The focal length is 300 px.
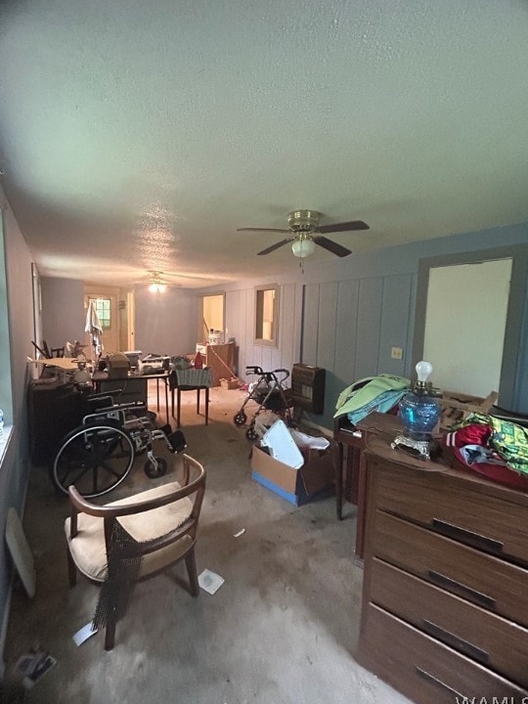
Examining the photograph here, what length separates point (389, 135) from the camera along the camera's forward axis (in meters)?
1.22

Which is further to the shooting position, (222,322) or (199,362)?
(222,322)

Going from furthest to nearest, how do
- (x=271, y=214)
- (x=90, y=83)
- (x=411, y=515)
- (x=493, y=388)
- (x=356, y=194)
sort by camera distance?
1. (x=493, y=388)
2. (x=271, y=214)
3. (x=356, y=194)
4. (x=411, y=515)
5. (x=90, y=83)

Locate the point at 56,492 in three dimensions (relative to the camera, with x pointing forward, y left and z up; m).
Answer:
(2.50, 1.74, -1.17)

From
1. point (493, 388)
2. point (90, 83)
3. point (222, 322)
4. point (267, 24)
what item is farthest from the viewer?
point (222, 322)

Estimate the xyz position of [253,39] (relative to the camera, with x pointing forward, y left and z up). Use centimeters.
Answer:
(79, 3, 84)

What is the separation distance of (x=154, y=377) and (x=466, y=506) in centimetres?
316

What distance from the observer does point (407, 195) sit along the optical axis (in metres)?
1.86

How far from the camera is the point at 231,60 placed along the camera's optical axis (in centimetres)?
85

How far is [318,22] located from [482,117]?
767 millimetres

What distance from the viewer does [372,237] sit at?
2880mm

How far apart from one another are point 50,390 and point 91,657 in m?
2.05

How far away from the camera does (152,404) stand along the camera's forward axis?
16.8 feet

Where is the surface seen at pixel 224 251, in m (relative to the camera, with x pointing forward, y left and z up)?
(3.50, 0.47, 1.19)

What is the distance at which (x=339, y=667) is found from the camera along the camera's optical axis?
1.37 m

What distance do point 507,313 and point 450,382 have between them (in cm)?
78

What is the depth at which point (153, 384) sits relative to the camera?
6506 millimetres

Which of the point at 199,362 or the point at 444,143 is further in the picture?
the point at 199,362

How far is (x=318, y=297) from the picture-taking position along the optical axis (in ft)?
14.0

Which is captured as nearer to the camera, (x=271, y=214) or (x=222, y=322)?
(x=271, y=214)

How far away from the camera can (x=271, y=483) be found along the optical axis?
273 centimetres

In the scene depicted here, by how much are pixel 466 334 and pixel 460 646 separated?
2.34m

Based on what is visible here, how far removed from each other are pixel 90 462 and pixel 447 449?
2524 mm
